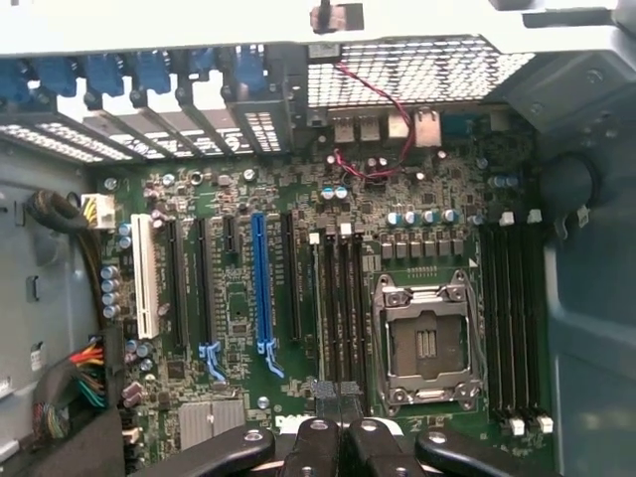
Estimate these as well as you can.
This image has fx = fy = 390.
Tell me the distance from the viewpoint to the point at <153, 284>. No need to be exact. 11 in.
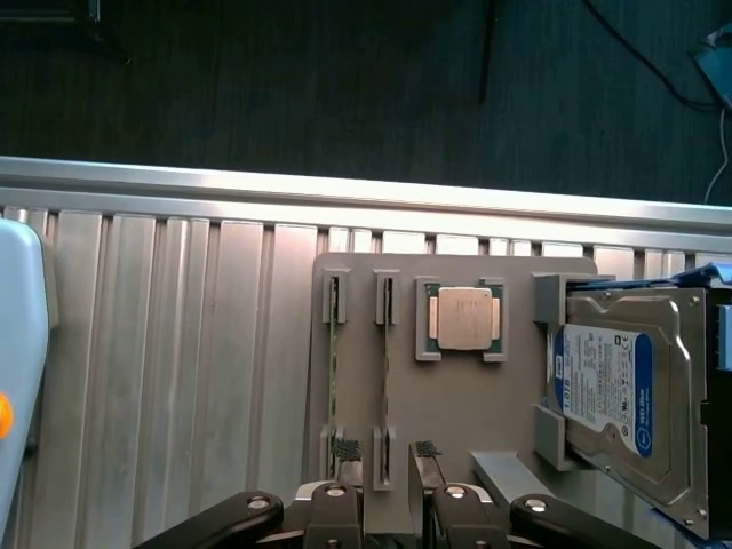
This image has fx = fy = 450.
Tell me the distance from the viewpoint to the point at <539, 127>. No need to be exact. 48 in.
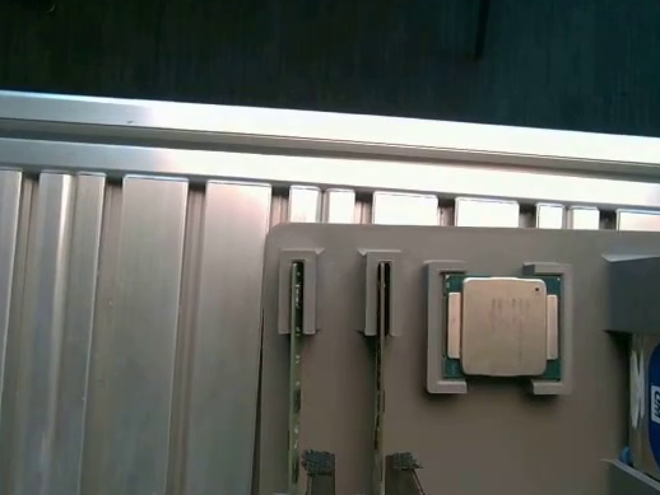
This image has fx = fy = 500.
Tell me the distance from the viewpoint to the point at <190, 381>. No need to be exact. 9 in.
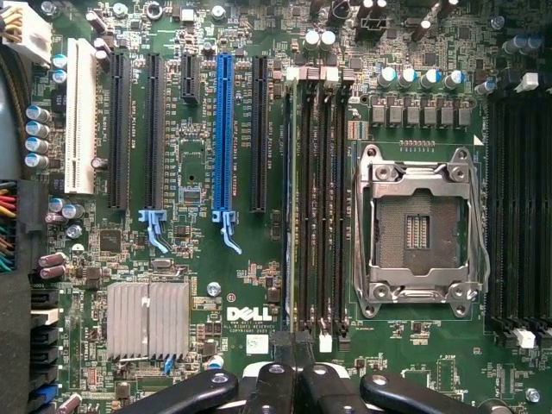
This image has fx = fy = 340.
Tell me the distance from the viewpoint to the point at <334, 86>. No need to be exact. 8 in.
